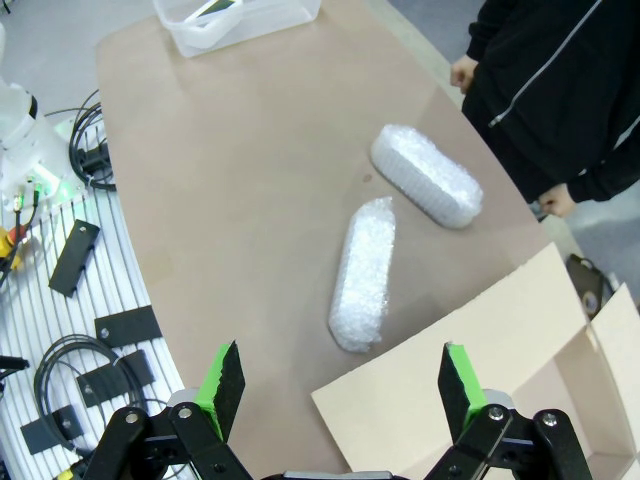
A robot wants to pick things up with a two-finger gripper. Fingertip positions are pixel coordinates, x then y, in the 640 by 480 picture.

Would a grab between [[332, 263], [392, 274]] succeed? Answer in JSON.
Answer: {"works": true}

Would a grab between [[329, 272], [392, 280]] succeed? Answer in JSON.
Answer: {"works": true}

